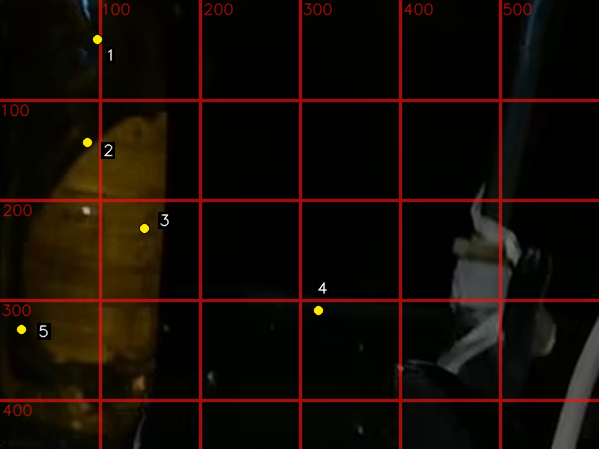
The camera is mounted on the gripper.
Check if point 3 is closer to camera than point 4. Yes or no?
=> Yes
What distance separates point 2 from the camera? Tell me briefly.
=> Around 39.0 centimeters.
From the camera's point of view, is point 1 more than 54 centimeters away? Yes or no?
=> No
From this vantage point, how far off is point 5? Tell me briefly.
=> 41.6 centimeters from the camera.
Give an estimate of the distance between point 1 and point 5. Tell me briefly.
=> I get 15.5 centimeters.
